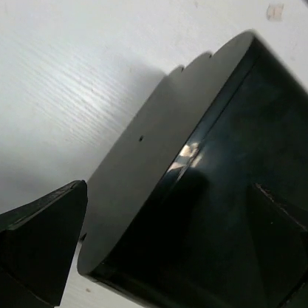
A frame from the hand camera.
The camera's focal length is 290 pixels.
**Question:** Lateral shift needed to align the end effector with the glossy black box at pixel column 277, row 145?
**Answer:** right: 7.1 centimetres

**Question:** How far ahead, along the approach direction, is the glossy black box at pixel column 277, row 145 from the gripper fingers?
**Answer:** approx. 4.2 centimetres

